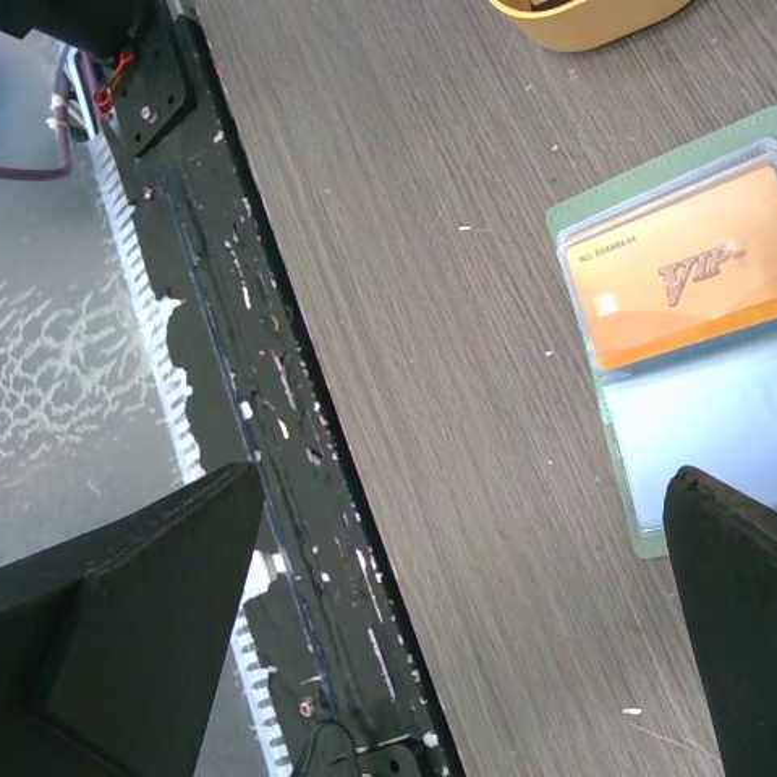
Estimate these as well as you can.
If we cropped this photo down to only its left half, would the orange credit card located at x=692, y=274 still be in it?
No.
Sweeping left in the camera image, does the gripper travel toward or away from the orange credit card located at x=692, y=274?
Away from.
